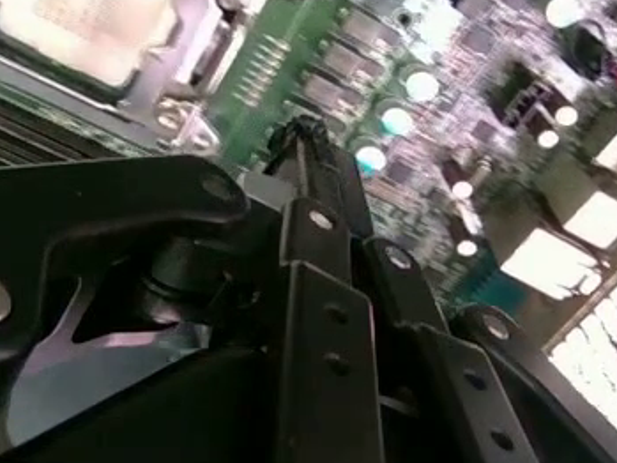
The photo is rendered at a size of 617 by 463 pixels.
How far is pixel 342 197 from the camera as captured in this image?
14.1 cm

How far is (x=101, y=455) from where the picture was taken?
0.067m

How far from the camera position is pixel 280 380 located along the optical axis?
0.077 meters

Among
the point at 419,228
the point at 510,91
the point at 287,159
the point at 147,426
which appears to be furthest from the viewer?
the point at 419,228

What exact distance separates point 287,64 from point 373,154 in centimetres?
3.7

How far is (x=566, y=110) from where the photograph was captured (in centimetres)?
20.3

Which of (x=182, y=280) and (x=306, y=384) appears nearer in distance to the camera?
(x=306, y=384)

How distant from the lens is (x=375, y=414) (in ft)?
0.259

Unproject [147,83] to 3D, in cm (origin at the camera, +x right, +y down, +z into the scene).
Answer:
(-4.6, -4.2, 19.7)

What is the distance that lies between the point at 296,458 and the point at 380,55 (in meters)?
0.155

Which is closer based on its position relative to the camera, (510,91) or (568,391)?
(568,391)

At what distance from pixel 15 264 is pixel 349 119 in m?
0.149

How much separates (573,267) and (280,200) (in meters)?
0.116

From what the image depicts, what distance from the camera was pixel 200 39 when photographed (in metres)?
0.191

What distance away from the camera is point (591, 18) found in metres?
0.200

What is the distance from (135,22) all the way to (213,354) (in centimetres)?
12.6

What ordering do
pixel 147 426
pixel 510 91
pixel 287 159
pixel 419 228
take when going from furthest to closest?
pixel 419 228
pixel 510 91
pixel 287 159
pixel 147 426

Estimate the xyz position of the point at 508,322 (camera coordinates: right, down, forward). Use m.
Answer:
(0.036, 0.016, 0.129)

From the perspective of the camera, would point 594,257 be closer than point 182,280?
No

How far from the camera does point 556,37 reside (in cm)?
20.3

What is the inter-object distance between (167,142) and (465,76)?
0.091 meters

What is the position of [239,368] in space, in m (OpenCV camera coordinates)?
(-0.009, 0.017, 0.087)

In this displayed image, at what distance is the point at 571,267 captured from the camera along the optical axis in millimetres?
211
